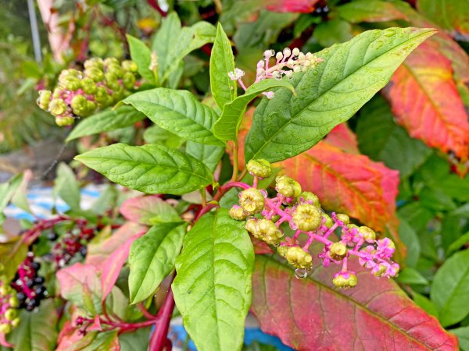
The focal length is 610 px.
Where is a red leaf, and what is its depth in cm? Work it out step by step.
Position in the image: (116, 264)
Opposite edges: (101, 299), (142, 230)
Span in pixels = sqrt((142 - 101)**2 + (299 - 230)**2) = 80 px
Physical span ~ 4.4 cm
Distance = focal length * physical span / span in pixels = 610 * 4.4 / 80 = 33.5 cm
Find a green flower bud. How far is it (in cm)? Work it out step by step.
Position in the image: (307, 217)
Opposite edges: (296, 207), (318, 227)
Span in pixels = sqrt((318 - 296)**2 + (227 - 207)**2) = 30 px
Physical span ~ 1.2 cm
Distance = focal length * physical span / span in pixels = 610 * 1.2 / 30 = 24.4 cm
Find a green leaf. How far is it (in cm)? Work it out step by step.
Position in the image: (329, 92)
Opposite edges: (246, 154), (434, 30)
Span in pixels = sqrt((434 - 246)**2 + (154 - 30)**2) = 225 px
Physical span ~ 10.0 cm
Distance = focal length * physical span / span in pixels = 610 * 10.0 / 225 = 27.1 cm
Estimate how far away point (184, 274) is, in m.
0.249
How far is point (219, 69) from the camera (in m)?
0.272
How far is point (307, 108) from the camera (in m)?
0.276
